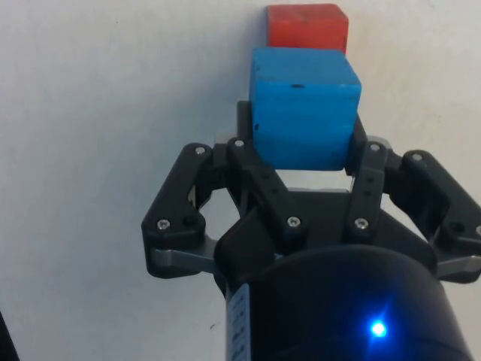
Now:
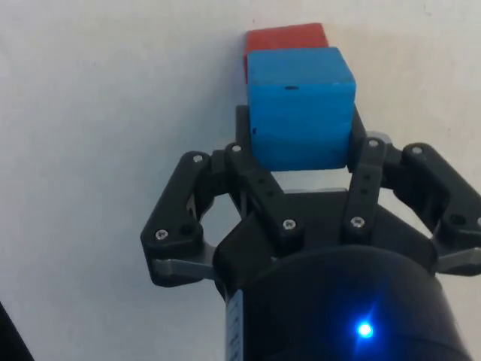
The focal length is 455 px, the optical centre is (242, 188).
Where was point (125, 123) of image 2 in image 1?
[138, 86]
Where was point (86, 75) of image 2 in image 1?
[107, 34]
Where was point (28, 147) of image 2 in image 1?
[38, 103]
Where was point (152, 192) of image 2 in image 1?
[155, 159]
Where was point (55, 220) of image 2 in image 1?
[53, 181]
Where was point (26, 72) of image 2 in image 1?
[47, 25]
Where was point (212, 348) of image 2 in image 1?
[194, 325]
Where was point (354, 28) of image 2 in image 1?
[366, 12]
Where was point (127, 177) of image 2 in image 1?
[133, 142]
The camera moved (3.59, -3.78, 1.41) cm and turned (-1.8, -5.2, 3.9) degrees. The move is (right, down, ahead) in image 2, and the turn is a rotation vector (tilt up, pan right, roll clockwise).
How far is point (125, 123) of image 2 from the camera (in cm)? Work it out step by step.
Match in image 1: (138, 86)
Lens distortion: small
Corrected for the turn = (138, 86) rotated by (1.8, 5.2, -3.9) degrees = (173, 79)
Parallax in x = 173 - 125 = 48 px
Pixels from centre = 173 - 242 = -69 px
Depth = (focal length * move right - pixels from centre * move ahead) / parallax = (455 * 3.59 - (-69) * 1.41) / 48 = (1633.45 - (-97.29)) / 48 = 1730.74 / 48 = 36.1 cm
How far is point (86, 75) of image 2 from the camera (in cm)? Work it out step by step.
Match in image 1: (107, 34)
Lens distortion: small
Corrected for the turn = (107, 34) rotated by (1.8, 5.2, -3.9) degrees = (139, 30)
Parallax in x = 139 - 86 = 53 px
Pixels from centre = 139 - 242 = -103 px
Depth = (focal length * move right - pixels from centre * move ahead) / parallax = (455 * 3.59 - (-103) * 1.41) / 53 = (1633.45 - (-145.23)) / 53 = 1778.68 / 53 = 33.6 cm
